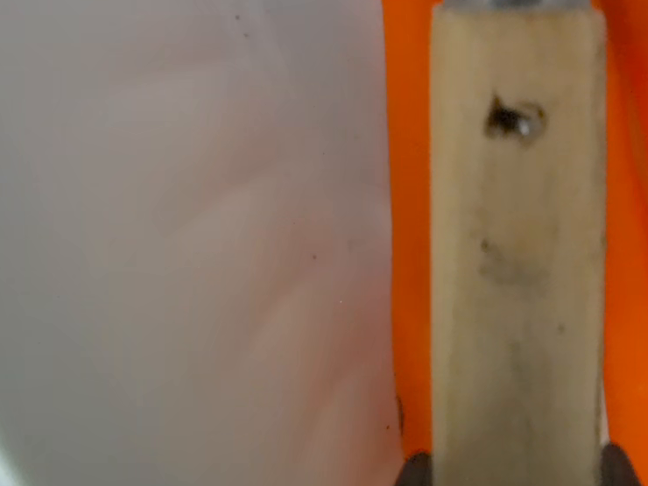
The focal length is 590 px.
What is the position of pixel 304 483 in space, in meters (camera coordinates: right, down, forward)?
(-0.001, 0.037, 0.113)

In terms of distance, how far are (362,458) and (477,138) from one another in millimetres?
85

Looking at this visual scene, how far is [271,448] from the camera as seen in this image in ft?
0.356

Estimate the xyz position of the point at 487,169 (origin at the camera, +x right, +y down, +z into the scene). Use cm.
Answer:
(1.7, -0.7, 6.0)

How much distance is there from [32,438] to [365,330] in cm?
6.8

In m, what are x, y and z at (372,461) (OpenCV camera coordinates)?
(0.012, 0.041, 0.131)

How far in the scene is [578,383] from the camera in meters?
0.067

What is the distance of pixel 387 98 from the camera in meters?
0.121

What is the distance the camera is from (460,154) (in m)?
0.061

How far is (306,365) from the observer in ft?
0.398

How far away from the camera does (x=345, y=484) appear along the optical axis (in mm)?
122

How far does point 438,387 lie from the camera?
0.072m

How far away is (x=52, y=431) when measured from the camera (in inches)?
3.14

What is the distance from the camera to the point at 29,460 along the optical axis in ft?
0.254
